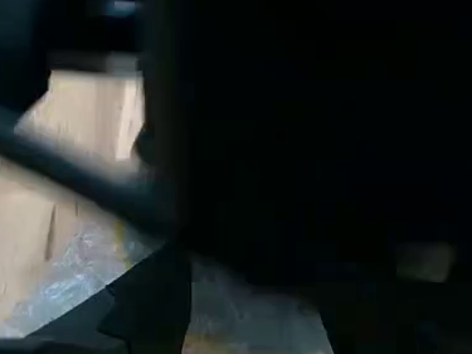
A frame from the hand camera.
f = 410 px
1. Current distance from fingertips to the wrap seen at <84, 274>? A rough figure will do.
The fingertips are 13 cm from the wrap seen at <84, 274>.
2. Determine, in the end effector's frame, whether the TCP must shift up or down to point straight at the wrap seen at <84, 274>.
In the gripper's frame, the vertical direction toward the wrap seen at <84, 274> is down.
